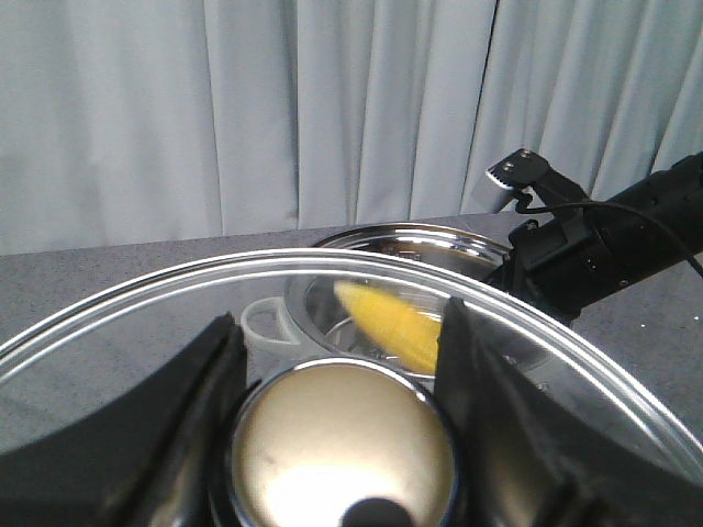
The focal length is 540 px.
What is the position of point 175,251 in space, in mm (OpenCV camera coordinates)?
(-250, 18, 763)

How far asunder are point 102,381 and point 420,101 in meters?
0.57

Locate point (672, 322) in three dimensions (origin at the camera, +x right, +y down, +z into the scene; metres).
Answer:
(0.388, 0.101, 0.659)

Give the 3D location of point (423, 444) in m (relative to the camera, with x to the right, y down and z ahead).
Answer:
(0.012, 0.036, 0.094)

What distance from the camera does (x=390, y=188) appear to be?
0.86 metres

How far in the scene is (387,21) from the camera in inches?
28.63

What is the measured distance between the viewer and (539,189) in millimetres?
360

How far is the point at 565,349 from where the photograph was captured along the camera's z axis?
0.629 feet

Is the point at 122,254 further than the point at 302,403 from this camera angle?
Yes

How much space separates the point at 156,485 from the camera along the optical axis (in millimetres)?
71

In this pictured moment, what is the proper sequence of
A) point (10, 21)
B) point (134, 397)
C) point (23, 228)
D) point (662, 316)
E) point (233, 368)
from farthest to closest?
point (23, 228) → point (662, 316) → point (10, 21) → point (233, 368) → point (134, 397)

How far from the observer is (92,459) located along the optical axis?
0.07 m

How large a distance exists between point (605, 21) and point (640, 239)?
635 mm

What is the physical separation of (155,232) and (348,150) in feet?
1.01

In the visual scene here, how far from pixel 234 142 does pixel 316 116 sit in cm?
12.0

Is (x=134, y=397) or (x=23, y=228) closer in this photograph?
(x=134, y=397)

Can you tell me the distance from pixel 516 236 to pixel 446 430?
31.6cm

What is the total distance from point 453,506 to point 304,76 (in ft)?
2.28

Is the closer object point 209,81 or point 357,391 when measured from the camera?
point 357,391

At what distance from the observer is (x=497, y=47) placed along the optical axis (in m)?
0.80

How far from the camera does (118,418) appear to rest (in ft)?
0.25

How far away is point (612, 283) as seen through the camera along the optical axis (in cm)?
34.7

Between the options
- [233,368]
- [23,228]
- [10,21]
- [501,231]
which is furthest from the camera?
[501,231]
